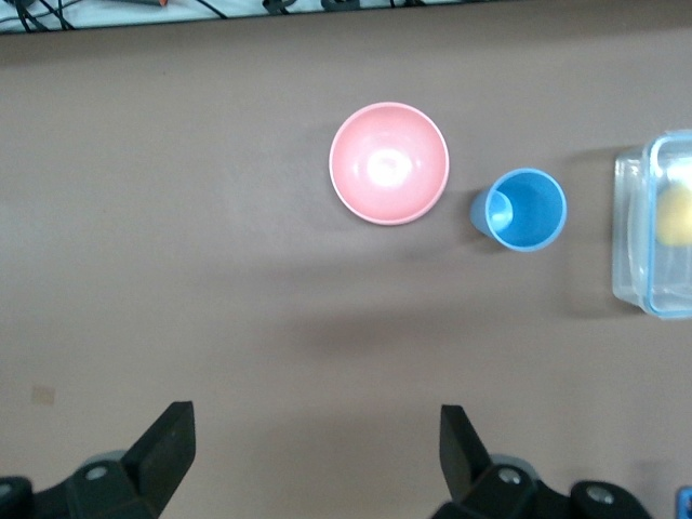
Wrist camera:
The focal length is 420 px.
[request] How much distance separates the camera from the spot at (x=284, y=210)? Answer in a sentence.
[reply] From the viewpoint of this photo, the spot at (x=284, y=210) is 53.4 centimeters away.
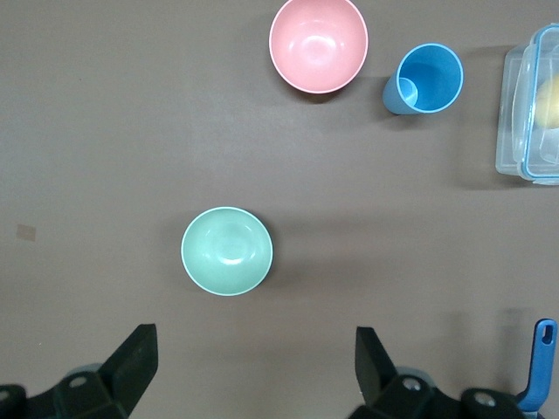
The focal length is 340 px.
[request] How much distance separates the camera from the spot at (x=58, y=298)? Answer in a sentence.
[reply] From the viewpoint of this photo, the spot at (x=58, y=298) is 56.4 centimeters away.
